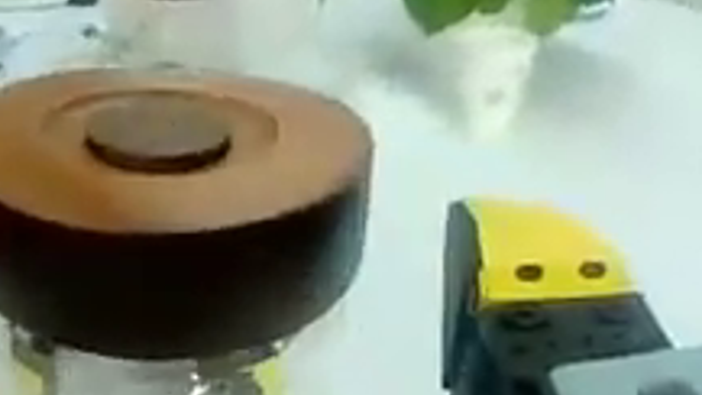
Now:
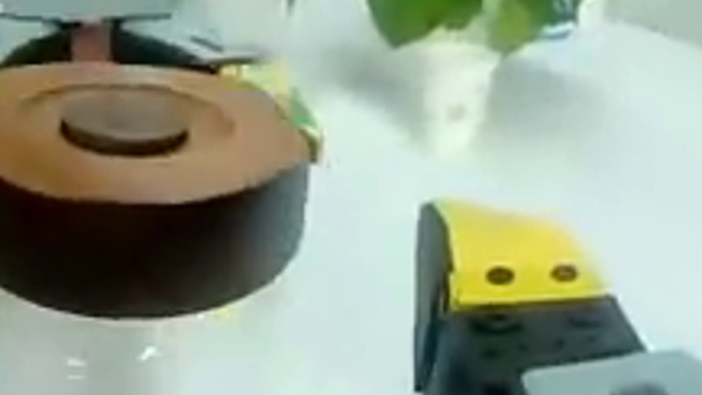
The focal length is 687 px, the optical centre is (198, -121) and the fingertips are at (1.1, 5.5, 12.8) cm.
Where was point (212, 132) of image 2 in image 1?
[254, 142]
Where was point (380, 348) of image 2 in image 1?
[404, 340]
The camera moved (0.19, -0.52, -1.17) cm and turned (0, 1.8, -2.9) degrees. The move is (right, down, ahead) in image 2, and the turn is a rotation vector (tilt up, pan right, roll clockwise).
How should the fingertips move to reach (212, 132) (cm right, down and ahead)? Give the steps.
In image 1: (254, 142)
Lens distortion: too large to triangulate
Depth ≈ 12.0 cm
Right of the camera ≈ 0.2 cm
Down from the camera ≈ 4.6 cm
Offset = (right, down, depth) − fingertips = (0.2, 4.6, 12.0) − (1.1, 5.5, 12.8) = (-0.9, -0.9, -0.8) cm
Is that point where the fingertips would close? yes
